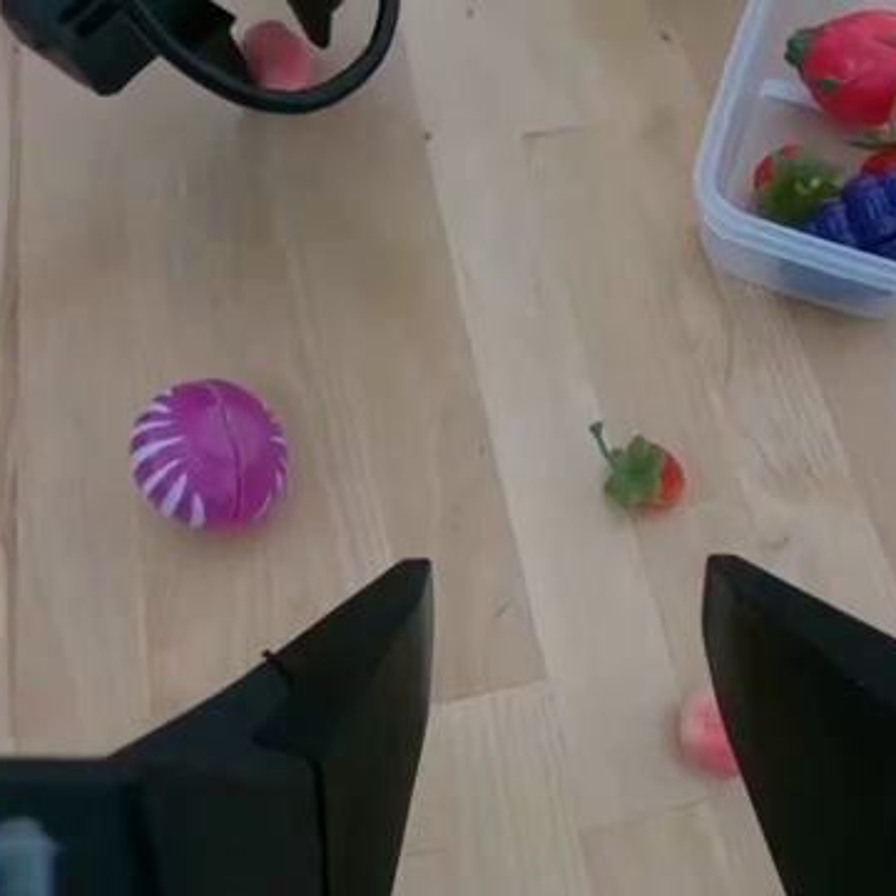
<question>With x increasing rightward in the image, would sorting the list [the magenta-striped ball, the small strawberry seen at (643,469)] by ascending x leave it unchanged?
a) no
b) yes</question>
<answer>b</answer>
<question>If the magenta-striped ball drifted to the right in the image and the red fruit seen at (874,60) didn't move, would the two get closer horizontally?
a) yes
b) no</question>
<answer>a</answer>
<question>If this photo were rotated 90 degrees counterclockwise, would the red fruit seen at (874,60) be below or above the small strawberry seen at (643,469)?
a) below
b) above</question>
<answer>b</answer>
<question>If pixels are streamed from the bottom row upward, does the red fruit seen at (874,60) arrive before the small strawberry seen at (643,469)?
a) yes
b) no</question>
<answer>b</answer>
